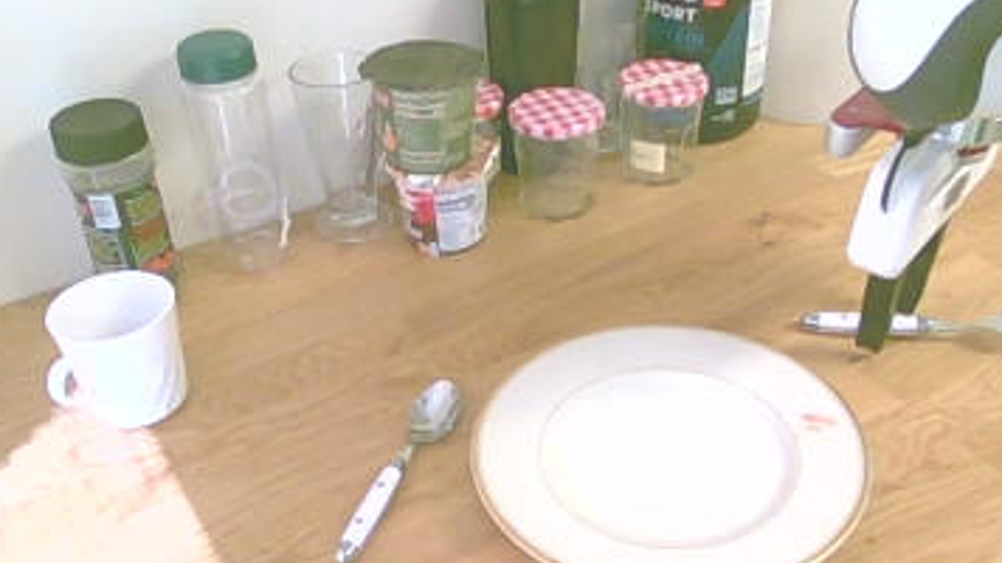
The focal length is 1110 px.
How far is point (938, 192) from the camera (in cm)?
73.1
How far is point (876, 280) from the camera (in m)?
0.771
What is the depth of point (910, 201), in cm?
68.1
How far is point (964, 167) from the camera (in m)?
0.763
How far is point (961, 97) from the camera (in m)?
0.565
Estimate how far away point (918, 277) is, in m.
0.842
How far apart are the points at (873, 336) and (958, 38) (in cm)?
30.7
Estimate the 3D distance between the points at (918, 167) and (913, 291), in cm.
18.7
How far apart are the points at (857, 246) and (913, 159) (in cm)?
6.4
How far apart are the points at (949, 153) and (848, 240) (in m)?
0.085
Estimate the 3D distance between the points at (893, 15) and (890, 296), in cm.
25.6
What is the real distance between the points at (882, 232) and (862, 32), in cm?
15.1
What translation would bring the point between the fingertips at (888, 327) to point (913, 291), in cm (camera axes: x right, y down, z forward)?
2.2, -2.8, 0.8
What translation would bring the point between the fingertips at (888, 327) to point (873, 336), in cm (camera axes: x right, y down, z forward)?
-2.2, 0.6, -3.8
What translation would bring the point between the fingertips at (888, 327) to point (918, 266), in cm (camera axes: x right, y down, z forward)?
2.2, -4.7, -0.5
